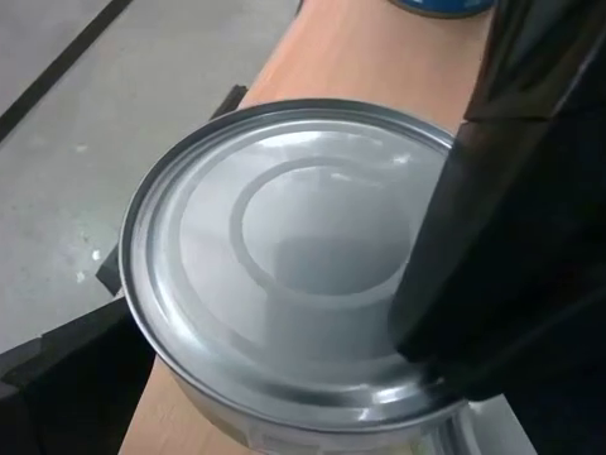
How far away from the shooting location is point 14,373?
0.06 m

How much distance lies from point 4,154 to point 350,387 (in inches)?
61.99

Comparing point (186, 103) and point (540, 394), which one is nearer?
point (540, 394)

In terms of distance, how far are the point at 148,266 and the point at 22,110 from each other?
1614 millimetres

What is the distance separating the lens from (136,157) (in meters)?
1.29

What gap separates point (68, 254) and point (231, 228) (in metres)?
1.26

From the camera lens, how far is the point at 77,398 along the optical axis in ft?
0.22

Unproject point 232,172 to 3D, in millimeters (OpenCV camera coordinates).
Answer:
(-17, -13, 96)

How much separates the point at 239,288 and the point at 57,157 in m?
1.45

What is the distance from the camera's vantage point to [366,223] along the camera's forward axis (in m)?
0.09

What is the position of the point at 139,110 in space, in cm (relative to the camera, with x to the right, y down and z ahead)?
(-55.6, -39.7, 136.2)

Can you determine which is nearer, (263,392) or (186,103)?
(263,392)

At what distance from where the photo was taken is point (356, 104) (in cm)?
10.7

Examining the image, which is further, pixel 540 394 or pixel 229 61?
pixel 229 61

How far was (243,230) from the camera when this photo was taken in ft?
0.29

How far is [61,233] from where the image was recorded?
1.18 metres

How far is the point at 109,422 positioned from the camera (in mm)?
77

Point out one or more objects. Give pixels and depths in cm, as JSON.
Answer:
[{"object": "plain silver lid", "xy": [279, 240], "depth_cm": 8.7}]
